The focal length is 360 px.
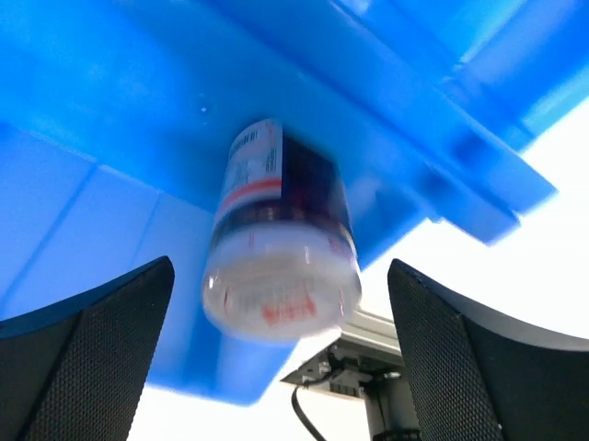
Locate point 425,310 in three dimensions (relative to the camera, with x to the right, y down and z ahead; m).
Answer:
(0.039, 0.025, 0.106)

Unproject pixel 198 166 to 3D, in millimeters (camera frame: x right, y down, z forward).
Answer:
(-57, -35, 211)

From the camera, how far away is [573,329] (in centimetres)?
34.4

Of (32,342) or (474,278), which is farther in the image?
(474,278)

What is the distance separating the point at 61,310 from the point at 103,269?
8.3 centimetres

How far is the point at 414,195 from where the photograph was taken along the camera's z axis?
8.9cm

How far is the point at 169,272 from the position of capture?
0.486ft

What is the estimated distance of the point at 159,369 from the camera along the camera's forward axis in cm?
15.7

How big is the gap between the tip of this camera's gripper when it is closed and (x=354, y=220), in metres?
0.064

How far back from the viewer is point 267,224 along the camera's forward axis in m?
0.125

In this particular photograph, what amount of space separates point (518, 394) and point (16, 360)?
0.301 feet

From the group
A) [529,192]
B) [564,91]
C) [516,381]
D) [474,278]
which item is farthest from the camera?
[474,278]

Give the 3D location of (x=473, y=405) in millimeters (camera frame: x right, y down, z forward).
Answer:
(39, 40, 78)

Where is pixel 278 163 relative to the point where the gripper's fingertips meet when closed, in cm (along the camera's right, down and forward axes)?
(-0.1, -4.3, 0.2)

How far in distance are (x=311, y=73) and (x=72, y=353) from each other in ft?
0.268

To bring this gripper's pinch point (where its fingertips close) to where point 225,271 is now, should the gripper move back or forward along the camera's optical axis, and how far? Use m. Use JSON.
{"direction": "back", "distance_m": 0.024}

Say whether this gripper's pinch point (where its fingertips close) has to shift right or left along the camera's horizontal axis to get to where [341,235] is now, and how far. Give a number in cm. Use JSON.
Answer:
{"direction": "right", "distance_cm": 2.4}

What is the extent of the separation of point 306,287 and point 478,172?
0.226ft

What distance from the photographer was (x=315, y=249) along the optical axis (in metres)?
0.122

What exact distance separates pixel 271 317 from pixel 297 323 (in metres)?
0.012

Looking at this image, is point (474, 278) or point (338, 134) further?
point (474, 278)

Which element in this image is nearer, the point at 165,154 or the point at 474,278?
the point at 165,154

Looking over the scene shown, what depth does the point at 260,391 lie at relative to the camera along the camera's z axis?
6.97 inches

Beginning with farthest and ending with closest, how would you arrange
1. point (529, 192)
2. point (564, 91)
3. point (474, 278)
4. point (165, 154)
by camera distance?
point (474, 278) > point (165, 154) > point (564, 91) > point (529, 192)

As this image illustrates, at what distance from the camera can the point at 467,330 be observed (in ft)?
0.265

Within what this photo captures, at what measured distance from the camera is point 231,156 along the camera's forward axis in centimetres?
18.1

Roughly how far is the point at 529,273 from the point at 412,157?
26.5 centimetres
